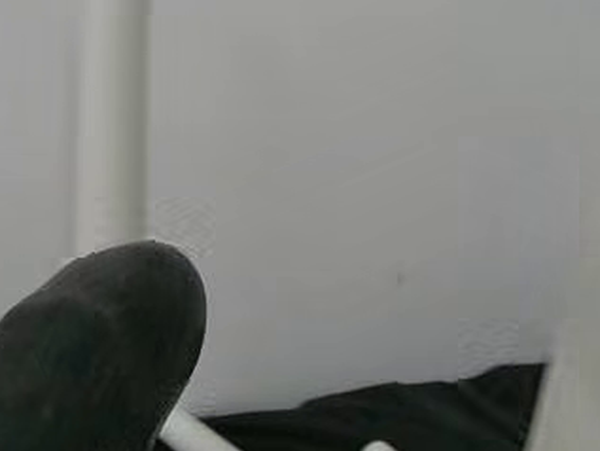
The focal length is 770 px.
The camera sees pixel (256, 235) at a depth of 554 mm.
The camera sees pixel (337, 404) at a depth of 628 mm.
The camera sees pixel (366, 108) at a depth of 563 mm.
